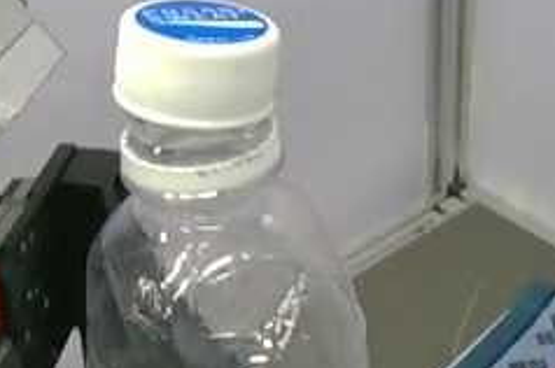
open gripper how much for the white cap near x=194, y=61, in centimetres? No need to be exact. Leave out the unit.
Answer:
3
